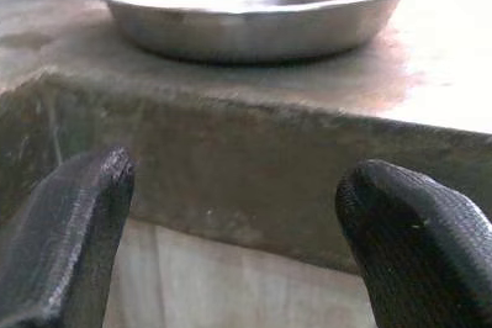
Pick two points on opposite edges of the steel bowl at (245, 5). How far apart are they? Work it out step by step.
Actual size ≈ 13.2 cm
Endpoints: (107, 5), (396, 5)
Size in pixels = 396 - 107 = 289 px
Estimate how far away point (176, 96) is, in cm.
21.2
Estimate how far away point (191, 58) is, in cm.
23.5
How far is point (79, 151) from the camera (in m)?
0.246
